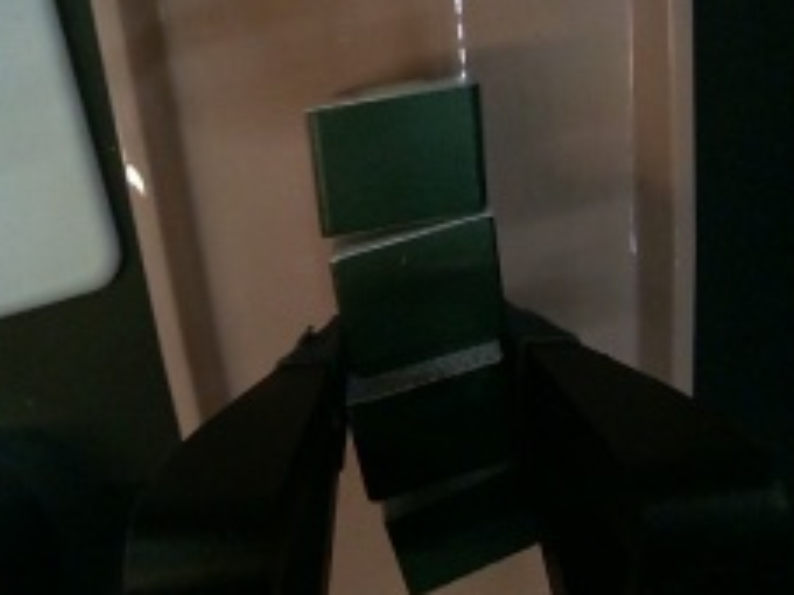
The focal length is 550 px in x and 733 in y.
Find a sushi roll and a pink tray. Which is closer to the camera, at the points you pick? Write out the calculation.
Sushi roll: at (407, 211), depth ≈ 11.2 cm
Pink tray: at (250, 36), depth ≈ 15.0 cm
Depths: 11.2 < 15.0
Closer: sushi roll
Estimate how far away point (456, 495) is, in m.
0.12
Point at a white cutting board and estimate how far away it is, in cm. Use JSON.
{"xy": [19, 106], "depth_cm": 14.9}
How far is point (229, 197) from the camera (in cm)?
15.9
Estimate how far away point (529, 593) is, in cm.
19.2
